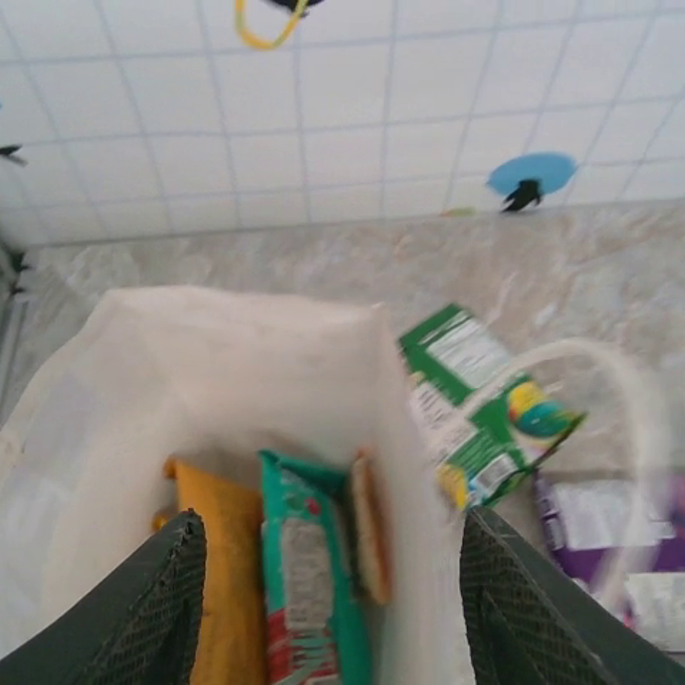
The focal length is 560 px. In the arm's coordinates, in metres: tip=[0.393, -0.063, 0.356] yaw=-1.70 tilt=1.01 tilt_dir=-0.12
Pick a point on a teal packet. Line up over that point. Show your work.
Teal packet: at (311, 570)
Spot straight below the gripper: (338, 628)
Offset right in the picture ≈ -0.014 m
Offset up in the picture ≈ 0.027 m
Picture right, in the arm's axes = (cos(yaw), sin(yaw)) = (cos(-1.70), sin(-1.70)) = (-0.129, -0.992)
Picture up, in the arm's axes = (-sin(yaw), cos(yaw)) = (0.992, -0.129)
Move = offset right · picture right + offset up · picture up = -0.014 · (-0.129, -0.992) + 0.027 · (0.992, -0.129) = (0.029, 0.010) m
Goal = tip + move = (0.393, -0.063) + (0.029, 0.010) = (0.422, -0.053) m
Length of the move = √(0.029² + 0.010²) = 0.031 m
Lined up before moving (within 0.02 m)? 0.031 ≥ 0.02, so no
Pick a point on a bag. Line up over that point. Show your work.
Bag: at (227, 307)
Spot straight below the gripper: (338, 628)
Offset right in the picture ≈ -0.044 m
Offset up in the picture ≈ 0.110 m
Picture right, in the arm's axes = (cos(yaw), sin(yaw)) = (cos(-1.70), sin(-1.70)) = (-0.129, -0.992)
Picture up, in the arm's axes = (-sin(yaw), cos(yaw)) = (0.992, -0.129)
Move = offset right · picture right + offset up · picture up = -0.044 · (-0.129, -0.992) + 0.110 · (0.992, -0.129) = (0.115, 0.029) m
Goal = tip + move = (0.393, -0.063) + (0.115, 0.029) = (0.508, -0.034) m
Length of the move = √(0.115² + 0.029²) = 0.119 m
Lined up before moving (within 0.02 m)? 0.119 ≥ 0.02, so no
